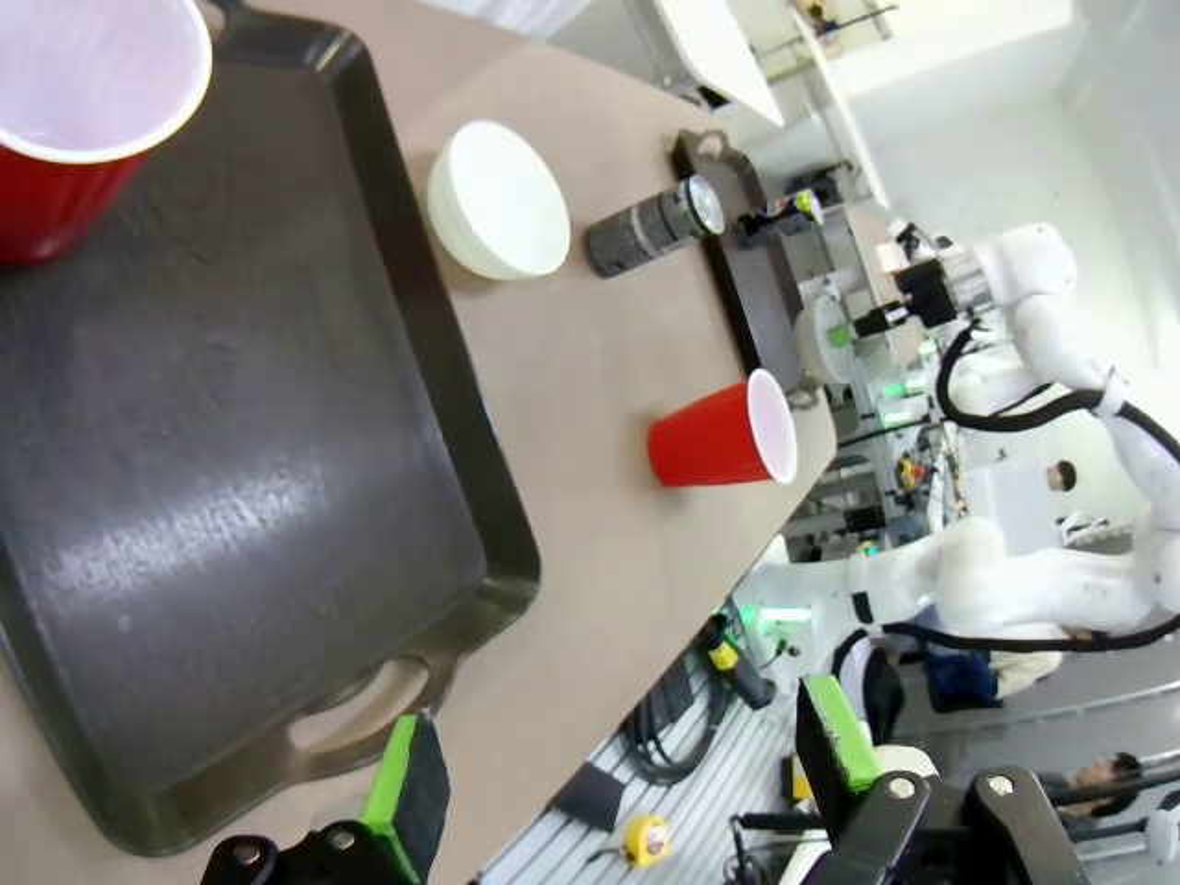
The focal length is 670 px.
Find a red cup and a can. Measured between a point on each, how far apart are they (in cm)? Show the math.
Red cup: at (731, 437), depth ≈ 52.1 cm
Can: at (677, 216), depth ≈ 51.1 cm
Difference in the image plane ≈ 18.2 cm
Depth difference = 52.1 - 51.1 = 1.0 cm
Distance = √(difference in the image plane² + depth difference²) = √(18.2² + 1.0²) = 18.2 cm
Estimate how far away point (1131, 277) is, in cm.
321.6
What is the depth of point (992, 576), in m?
0.78
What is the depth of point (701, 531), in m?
0.63
